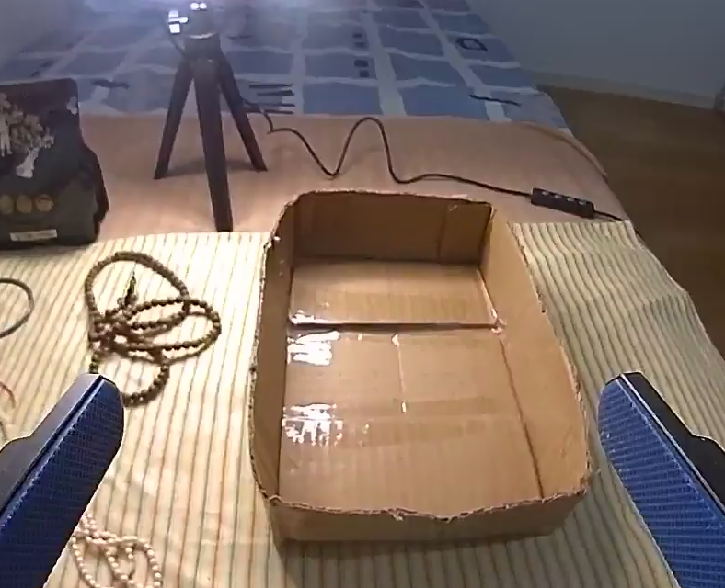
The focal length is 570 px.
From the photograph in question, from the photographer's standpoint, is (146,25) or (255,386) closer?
(255,386)

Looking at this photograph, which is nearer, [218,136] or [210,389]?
[210,389]

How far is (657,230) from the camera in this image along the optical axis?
1170mm

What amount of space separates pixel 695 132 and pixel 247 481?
1868mm

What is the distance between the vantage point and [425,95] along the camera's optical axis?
80.3 cm

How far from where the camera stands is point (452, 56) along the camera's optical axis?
3.228 feet

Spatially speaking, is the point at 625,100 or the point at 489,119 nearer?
the point at 489,119

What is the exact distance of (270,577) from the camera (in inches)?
10.82

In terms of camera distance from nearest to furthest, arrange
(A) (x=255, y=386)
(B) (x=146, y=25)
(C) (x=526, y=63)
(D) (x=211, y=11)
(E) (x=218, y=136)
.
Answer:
(A) (x=255, y=386) < (D) (x=211, y=11) < (E) (x=218, y=136) < (B) (x=146, y=25) < (C) (x=526, y=63)

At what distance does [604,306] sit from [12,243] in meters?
0.524

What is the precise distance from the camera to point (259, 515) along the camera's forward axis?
0.302 meters

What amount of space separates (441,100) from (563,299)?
0.451m

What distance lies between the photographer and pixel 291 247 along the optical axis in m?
0.438

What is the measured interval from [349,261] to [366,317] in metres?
0.064

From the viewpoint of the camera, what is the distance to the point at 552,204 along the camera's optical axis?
0.569m

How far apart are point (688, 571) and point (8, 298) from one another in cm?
48.0

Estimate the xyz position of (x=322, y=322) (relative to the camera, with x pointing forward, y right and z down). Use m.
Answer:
(0.411, -0.029, 0.021)

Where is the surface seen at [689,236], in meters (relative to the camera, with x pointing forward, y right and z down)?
(1.151, 0.756, -0.110)

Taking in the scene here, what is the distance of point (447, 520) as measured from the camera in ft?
0.814

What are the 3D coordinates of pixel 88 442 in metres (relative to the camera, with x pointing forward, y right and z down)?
(0.094, -0.050, 0.029)

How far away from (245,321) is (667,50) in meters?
1.934

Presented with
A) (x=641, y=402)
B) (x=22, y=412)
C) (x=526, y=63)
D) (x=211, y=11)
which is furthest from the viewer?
(x=526, y=63)

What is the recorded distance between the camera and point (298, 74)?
2.763ft
